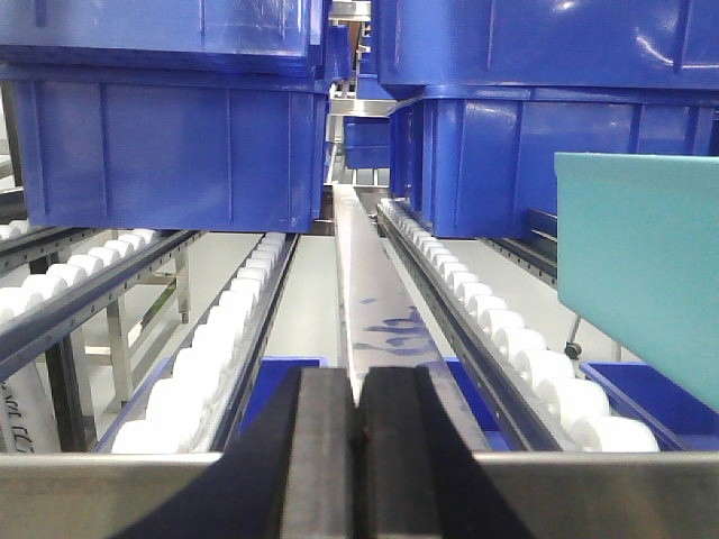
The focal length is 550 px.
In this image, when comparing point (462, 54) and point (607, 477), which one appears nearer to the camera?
point (607, 477)

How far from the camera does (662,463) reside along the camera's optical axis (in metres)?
0.156

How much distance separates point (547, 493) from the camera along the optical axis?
6.02 inches

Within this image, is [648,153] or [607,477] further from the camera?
[648,153]

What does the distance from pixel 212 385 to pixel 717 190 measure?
24.5cm

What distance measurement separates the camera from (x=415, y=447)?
81mm

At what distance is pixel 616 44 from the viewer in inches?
23.09

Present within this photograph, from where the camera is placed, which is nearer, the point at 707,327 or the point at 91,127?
the point at 707,327

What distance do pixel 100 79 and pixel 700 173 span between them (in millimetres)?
541

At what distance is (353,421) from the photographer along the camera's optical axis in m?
0.092

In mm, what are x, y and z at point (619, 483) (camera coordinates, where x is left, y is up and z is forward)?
(-76, -66, 155)

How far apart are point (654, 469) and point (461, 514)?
117 millimetres

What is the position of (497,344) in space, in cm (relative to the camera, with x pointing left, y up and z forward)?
(-9.4, -6.2, 34.5)

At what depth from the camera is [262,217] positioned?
636 mm

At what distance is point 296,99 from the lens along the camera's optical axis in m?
0.592

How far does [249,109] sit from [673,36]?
1.486ft

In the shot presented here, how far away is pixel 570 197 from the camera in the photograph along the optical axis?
368 millimetres

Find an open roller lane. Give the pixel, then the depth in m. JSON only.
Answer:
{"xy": [229, 332], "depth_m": 0.337}
